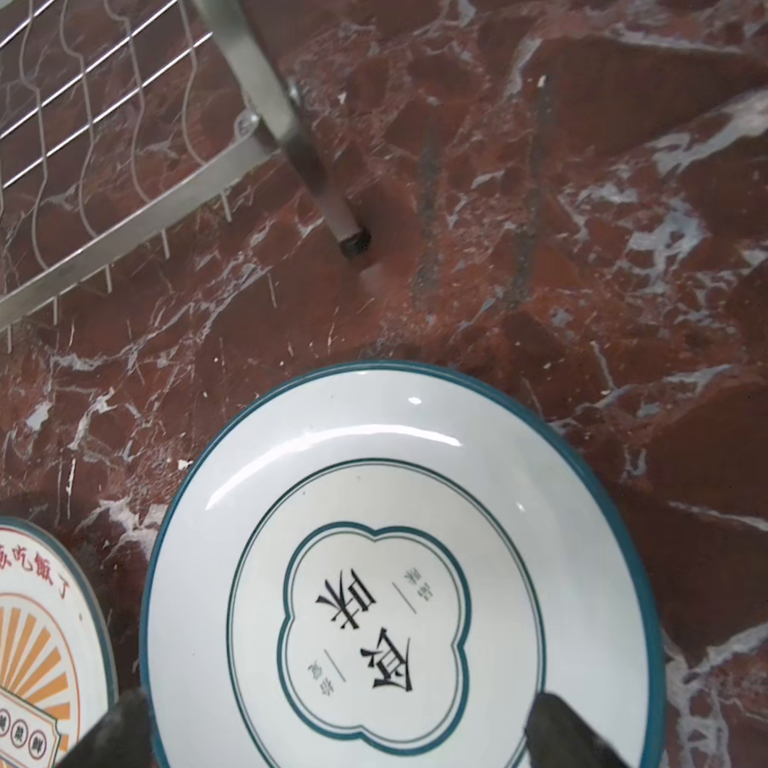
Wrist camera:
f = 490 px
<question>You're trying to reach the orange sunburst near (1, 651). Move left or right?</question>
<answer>Easy: left.</answer>
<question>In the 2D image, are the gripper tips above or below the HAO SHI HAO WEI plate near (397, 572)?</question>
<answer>The gripper tips appear below the HAO SHI HAO WEI plate near (397, 572) in the 2D image.</answer>
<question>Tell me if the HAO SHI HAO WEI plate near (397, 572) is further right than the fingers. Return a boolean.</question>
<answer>True</answer>
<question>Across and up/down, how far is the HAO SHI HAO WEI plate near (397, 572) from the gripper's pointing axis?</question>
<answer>Move 1.1 inches to the right and 2.0 inches down.</answer>
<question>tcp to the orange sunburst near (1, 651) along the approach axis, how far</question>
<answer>Something like 5.2 inches.</answer>
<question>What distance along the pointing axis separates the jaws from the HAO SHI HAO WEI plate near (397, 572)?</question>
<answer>About 3.7 inches.</answer>
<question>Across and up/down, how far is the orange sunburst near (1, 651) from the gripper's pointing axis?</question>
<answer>The in-plane displacement from the gripper axis to the orange sunburst near (1, 651) amounts to 7.2 inches to the left and 5.3 inches down.</answer>
